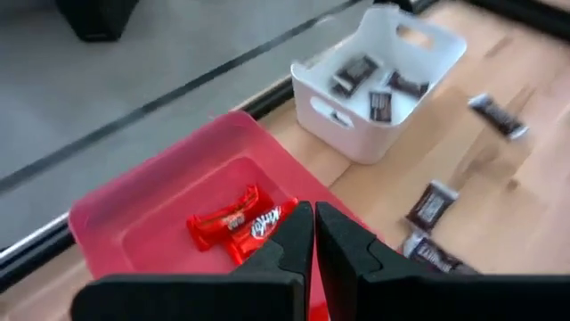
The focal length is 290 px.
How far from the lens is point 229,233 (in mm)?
284

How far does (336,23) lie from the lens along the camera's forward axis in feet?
6.709

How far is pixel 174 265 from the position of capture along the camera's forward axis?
0.281 metres

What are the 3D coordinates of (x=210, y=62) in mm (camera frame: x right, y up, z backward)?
(-482, 629, -1806)

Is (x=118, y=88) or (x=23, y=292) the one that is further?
(x=118, y=88)

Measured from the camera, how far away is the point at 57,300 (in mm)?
265

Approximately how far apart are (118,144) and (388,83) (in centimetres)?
142.7

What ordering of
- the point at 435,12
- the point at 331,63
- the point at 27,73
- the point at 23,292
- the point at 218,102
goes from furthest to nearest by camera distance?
the point at 27,73 → the point at 218,102 → the point at 435,12 → the point at 331,63 → the point at 23,292

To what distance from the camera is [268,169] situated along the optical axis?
1.094 feet

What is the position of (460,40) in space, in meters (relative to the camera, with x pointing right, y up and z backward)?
(0.210, 0.149, -0.347)

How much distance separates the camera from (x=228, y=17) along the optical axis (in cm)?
209.9

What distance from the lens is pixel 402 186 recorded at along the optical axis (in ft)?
1.078

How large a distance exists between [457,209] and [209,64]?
69.18 inches

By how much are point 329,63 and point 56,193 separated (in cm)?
143.4

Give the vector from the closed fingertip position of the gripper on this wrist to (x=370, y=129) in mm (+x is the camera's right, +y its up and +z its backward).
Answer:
(73, 52, -177)

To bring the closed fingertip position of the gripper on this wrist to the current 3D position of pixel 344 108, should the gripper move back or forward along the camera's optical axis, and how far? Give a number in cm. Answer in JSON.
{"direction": "forward", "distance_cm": 18.0}

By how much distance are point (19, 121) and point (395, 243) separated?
199.5cm

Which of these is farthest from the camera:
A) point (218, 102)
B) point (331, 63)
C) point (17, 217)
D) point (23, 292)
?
point (218, 102)

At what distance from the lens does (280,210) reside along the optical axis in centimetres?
28.5

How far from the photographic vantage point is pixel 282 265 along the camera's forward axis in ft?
0.199

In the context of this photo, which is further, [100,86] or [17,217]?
[100,86]

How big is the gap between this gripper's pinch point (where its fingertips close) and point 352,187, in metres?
0.228

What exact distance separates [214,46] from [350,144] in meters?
1.825

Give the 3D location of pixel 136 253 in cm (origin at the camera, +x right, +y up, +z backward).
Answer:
(-15.0, -9.0, -28.6)

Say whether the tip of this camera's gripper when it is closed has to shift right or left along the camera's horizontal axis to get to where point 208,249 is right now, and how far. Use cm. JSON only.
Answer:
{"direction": "left", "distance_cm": 8.8}
